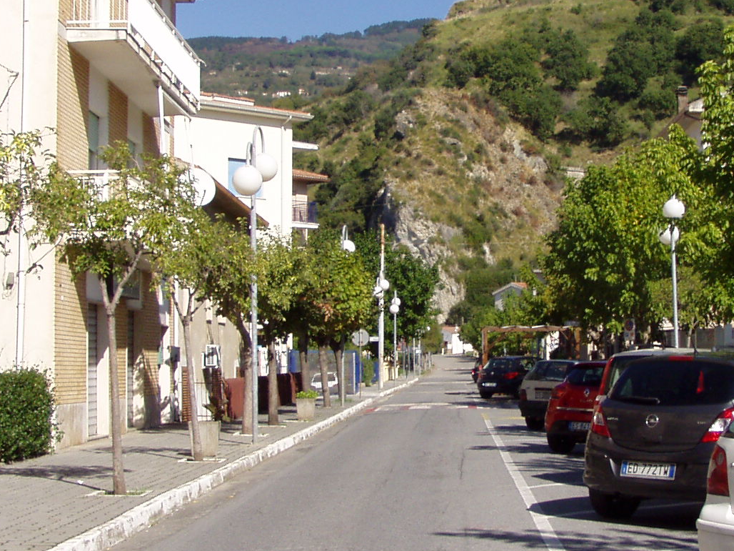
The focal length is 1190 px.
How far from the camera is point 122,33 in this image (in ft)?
71.0

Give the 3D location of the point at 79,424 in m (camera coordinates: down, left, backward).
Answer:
(2.63, 5.08, -21.58)

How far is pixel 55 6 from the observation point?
21.2 meters

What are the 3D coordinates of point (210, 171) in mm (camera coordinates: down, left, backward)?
(-3789, 5633, -43643)

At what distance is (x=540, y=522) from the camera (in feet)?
39.4

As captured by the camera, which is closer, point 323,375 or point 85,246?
point 85,246

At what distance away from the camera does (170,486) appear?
15.0 m

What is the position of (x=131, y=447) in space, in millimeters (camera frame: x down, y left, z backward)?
(3066, 4190, -21687)

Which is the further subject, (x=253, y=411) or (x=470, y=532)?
(x=253, y=411)

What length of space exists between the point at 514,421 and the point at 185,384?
8.97 meters

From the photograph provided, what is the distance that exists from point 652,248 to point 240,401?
41.7 feet

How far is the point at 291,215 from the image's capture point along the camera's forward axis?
51086 millimetres

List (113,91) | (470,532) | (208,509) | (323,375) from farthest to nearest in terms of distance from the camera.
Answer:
(323,375) > (113,91) > (208,509) > (470,532)

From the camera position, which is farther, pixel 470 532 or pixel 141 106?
pixel 141 106

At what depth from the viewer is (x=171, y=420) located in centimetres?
2972

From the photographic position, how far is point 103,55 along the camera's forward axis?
2271cm

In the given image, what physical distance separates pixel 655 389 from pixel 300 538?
3.66 meters

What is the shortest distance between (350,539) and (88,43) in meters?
13.4

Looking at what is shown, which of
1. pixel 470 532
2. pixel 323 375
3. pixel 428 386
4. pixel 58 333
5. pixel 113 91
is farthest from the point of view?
pixel 428 386

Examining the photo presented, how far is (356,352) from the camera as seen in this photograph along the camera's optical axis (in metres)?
54.0

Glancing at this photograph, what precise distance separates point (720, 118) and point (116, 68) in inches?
486

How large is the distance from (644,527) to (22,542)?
228 inches

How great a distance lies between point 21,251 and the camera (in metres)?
20.3
